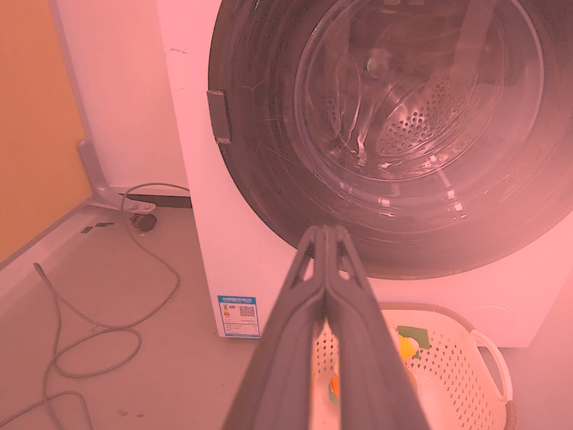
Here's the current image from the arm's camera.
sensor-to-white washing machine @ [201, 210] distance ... 54.0 centimetres
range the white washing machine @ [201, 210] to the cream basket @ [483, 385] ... 49.4 centimetres
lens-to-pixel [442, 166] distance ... 48.6 centimetres
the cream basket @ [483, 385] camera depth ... 46.5 centimetres
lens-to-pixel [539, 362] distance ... 61.0 centimetres
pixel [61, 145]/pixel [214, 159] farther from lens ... pixel [61, 145]
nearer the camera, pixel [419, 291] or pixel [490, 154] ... pixel [490, 154]
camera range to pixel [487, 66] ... 40.4 centimetres
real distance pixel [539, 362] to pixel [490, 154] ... 46.3 centimetres
